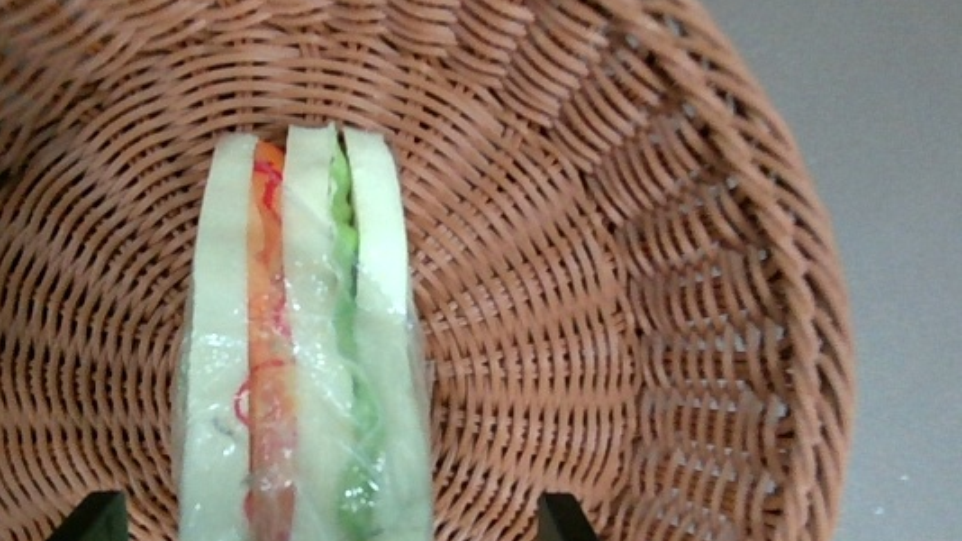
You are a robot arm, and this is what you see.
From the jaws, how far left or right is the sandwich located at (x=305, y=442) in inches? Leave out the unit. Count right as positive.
-0.2
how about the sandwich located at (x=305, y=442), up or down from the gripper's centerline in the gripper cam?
up
